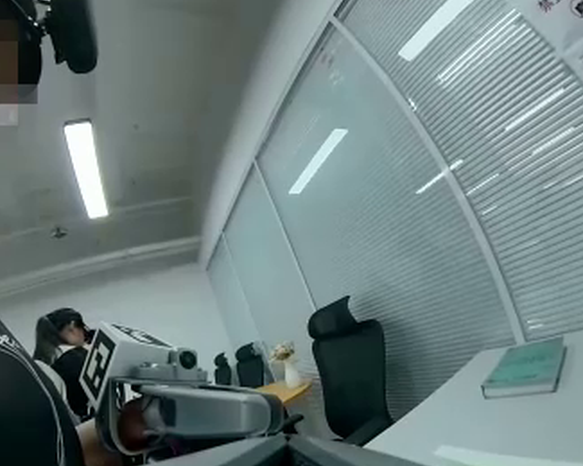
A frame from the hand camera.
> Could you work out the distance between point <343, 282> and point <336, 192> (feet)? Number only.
1.6
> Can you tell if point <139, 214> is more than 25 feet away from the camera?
No
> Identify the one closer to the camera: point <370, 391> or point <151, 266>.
point <370, 391>
